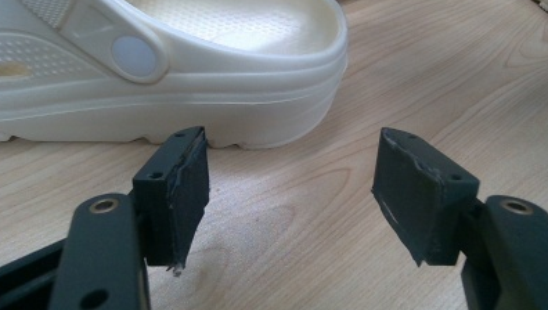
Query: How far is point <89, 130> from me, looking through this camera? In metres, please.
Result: 0.142 m
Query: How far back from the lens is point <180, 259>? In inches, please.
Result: 3.1 in
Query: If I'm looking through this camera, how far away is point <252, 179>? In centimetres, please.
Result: 15.2 cm
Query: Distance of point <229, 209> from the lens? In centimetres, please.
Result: 14.2 cm
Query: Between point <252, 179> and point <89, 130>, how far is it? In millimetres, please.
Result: 81 mm
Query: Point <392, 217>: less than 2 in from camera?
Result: no
